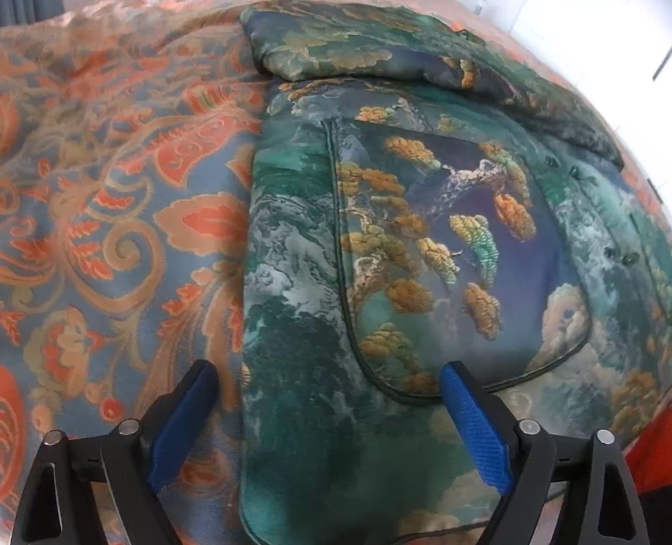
- Which is the more faraway one, the spot at pixel (98, 123) or the orange-patterned bedspread near (86, 212)? Answer in a sentence.
- Ranking the spot at pixel (98, 123) and the orange-patterned bedspread near (86, 212) by depth, the farther comes out as the spot at pixel (98, 123).
- Does the spot at pixel (540, 397) lie farther from the camera than the spot at pixel (177, 523)? Write 1 for yes and 0 for no.
- 1
- How far does the camera sit from the spot at pixel (333, 127)? Answer in a sentence.
- In this image, the depth of the spot at pixel (333, 127) is roughly 16.2 centimetres.
- Given the green printed jacket near (429, 252) and the spot at pixel (554, 201), return the one farther from the camera. Answer in a sentence.
- Between the green printed jacket near (429, 252) and the spot at pixel (554, 201), the greater distance from the camera belongs to the spot at pixel (554, 201).
- how far away is the spot at pixel (205, 431) from the camera in this shot
Answer in a sentence.
- The camera's distance to the spot at pixel (205, 431) comes out to 9.1 centimetres.
